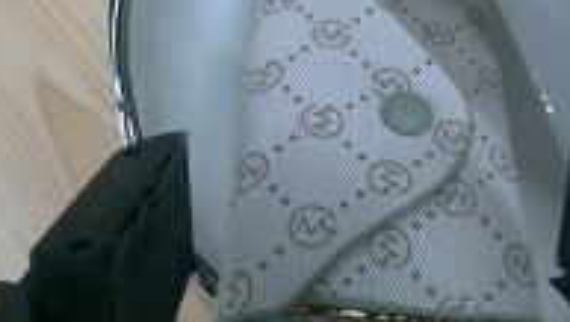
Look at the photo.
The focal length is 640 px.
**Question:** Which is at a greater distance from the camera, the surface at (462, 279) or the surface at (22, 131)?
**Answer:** The surface at (22, 131)

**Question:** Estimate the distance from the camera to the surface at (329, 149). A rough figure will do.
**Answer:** 0.11 metres

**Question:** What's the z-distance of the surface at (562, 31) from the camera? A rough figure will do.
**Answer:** 0.15 metres

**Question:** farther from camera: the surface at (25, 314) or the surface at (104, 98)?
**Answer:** The surface at (104, 98)

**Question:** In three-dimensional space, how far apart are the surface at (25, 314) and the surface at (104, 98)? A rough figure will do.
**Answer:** 0.15 metres

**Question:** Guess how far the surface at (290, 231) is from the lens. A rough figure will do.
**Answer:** 0.10 metres

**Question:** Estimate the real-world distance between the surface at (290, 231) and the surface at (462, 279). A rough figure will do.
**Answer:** 0.04 metres

